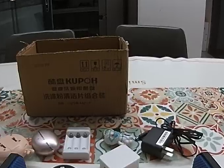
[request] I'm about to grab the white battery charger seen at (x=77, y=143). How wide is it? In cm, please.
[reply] 4.8
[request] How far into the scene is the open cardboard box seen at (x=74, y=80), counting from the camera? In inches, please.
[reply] 15.6
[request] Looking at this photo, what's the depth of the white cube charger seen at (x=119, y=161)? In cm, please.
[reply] 30.0
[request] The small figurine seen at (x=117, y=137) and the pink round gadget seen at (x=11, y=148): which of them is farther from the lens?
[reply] small figurine
